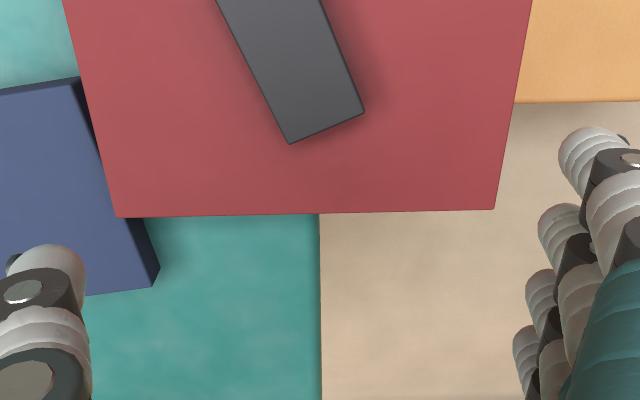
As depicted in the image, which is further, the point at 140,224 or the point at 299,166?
the point at 140,224

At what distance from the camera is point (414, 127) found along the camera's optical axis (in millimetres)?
300

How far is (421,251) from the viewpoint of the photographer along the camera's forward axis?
128.9 centimetres

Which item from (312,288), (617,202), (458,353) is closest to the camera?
(617,202)

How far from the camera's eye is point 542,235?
13.4cm

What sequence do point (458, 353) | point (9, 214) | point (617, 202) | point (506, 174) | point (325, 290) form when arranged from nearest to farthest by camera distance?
point (617, 202) < point (9, 214) < point (506, 174) < point (325, 290) < point (458, 353)

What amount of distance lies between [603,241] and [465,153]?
0.751 ft

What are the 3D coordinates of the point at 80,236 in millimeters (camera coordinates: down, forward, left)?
(26, 346, 173)

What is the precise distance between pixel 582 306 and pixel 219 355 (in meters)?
0.390

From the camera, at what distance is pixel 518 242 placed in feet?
4.206

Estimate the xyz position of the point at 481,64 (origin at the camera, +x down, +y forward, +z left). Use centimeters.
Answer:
(-8.0, 28.2, -9.5)

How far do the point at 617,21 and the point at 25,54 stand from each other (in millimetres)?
844

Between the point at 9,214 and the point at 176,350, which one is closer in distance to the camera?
the point at 9,214

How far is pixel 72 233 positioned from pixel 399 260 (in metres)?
1.044

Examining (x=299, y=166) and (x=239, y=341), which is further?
(x=239, y=341)

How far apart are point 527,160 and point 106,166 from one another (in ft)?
3.534

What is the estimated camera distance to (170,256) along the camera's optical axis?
387 millimetres

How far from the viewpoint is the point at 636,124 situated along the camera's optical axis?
44.49 inches

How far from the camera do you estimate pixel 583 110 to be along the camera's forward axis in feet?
3.644

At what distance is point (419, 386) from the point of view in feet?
5.049

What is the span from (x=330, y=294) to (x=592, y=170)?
4.185ft

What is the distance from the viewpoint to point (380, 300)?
1.366 metres

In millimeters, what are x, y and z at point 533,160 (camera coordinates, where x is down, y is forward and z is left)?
(-96, 1168, -521)
